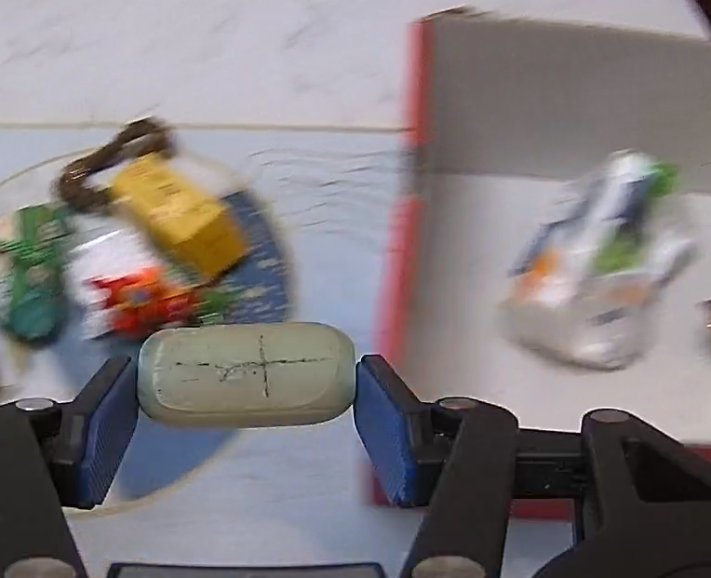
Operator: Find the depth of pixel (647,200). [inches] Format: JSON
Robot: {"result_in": 13.3}
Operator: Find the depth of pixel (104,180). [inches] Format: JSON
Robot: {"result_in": 16.4}
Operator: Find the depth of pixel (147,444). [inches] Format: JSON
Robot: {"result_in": 12.7}
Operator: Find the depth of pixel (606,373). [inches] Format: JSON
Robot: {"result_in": 13.2}
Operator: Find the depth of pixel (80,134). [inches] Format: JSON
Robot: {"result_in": 17.5}
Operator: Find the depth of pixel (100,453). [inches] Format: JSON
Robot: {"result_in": 3.8}
